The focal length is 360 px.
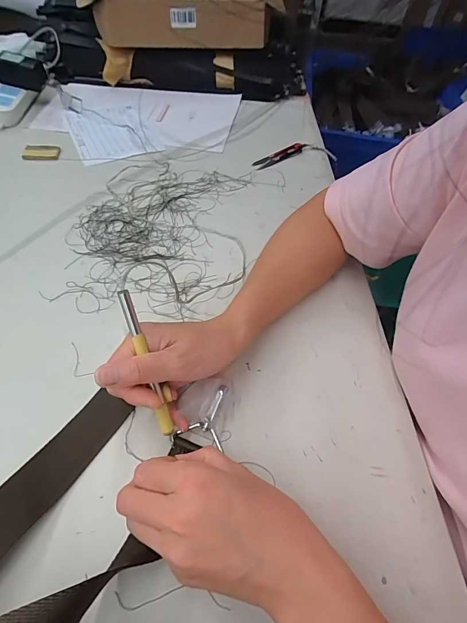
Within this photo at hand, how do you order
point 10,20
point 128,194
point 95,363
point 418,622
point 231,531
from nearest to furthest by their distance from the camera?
point 231,531 → point 418,622 → point 95,363 → point 128,194 → point 10,20

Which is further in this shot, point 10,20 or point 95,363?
point 10,20

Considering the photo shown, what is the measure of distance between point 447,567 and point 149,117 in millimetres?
800

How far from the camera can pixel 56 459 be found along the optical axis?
292 millimetres

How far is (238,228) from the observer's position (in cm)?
50.2

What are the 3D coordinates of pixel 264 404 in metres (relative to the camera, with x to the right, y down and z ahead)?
(0.029, 0.087, 0.338)

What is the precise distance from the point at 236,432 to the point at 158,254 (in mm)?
250

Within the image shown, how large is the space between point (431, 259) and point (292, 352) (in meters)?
0.155

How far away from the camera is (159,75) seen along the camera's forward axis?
80.0 cm

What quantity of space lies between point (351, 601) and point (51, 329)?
347 mm

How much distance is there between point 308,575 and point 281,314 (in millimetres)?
239

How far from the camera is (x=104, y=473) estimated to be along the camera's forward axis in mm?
294

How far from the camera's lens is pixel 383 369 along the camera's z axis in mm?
360

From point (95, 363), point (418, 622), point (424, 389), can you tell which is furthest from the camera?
point (95, 363)

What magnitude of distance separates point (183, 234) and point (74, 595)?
0.391 m

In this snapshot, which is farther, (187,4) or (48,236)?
(187,4)

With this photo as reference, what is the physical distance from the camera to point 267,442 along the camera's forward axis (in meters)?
0.314

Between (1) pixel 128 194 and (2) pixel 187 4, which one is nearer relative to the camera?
(1) pixel 128 194

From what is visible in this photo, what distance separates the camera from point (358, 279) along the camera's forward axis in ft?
1.411

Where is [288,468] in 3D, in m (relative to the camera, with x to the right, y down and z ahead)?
(0.046, 0.131, 0.300)

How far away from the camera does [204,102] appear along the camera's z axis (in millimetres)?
775

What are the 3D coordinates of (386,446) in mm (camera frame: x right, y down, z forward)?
(134, 118, 314)

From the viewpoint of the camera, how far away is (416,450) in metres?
0.311
